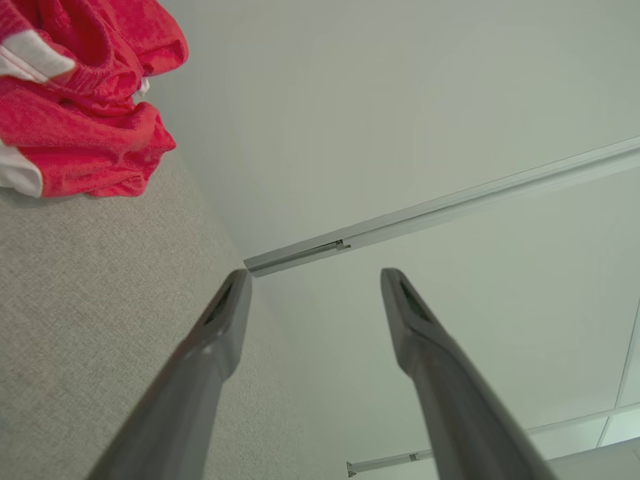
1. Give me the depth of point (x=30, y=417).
~5.6 inches.
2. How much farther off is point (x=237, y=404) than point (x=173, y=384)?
~9.5 inches.
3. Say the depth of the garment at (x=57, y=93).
~6.3 inches.
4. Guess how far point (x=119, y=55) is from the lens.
~9.2 inches.
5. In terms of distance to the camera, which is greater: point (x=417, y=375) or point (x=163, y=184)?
Point (x=163, y=184).
